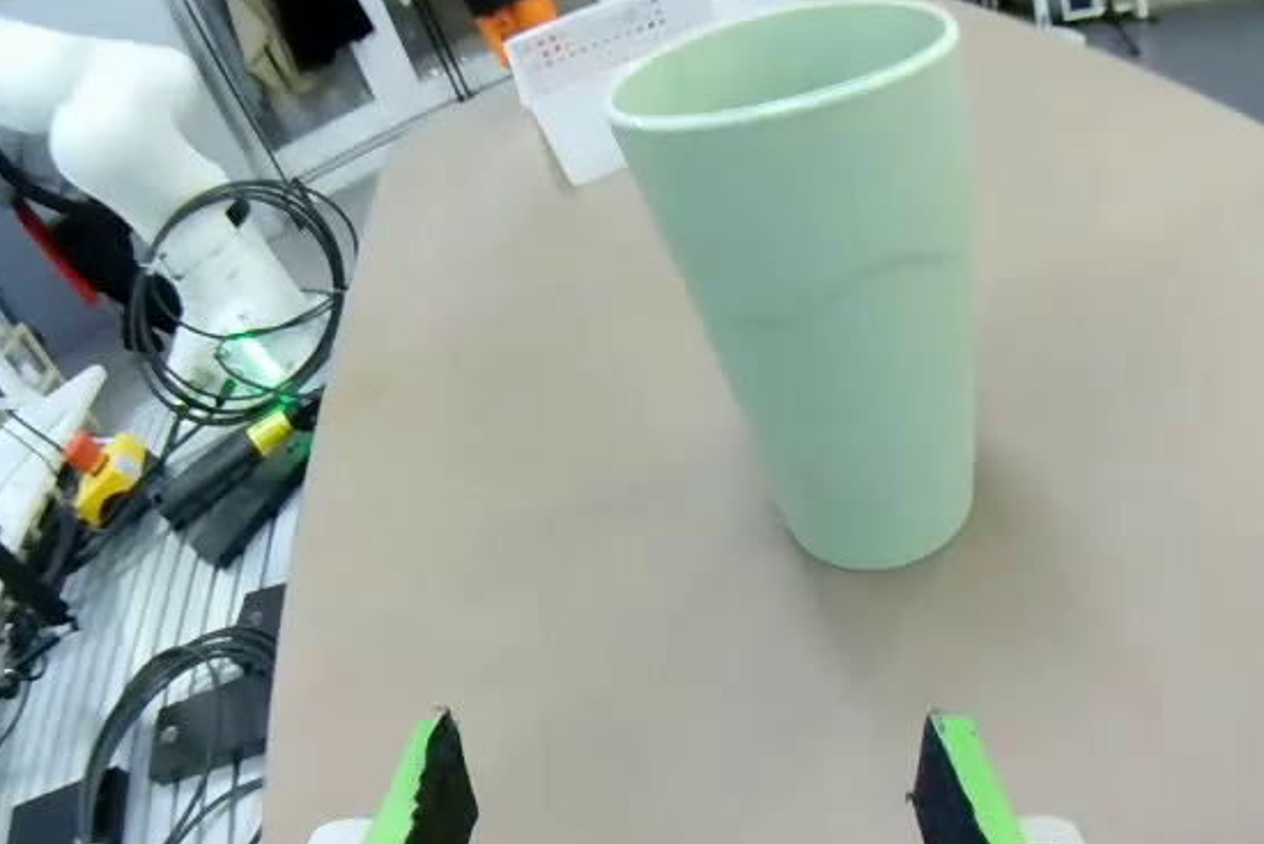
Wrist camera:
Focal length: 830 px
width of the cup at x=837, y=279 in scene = 3 in
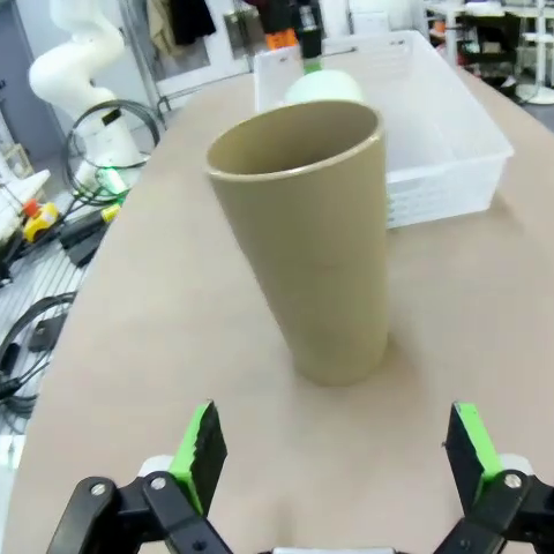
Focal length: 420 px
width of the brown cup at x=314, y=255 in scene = 3 in
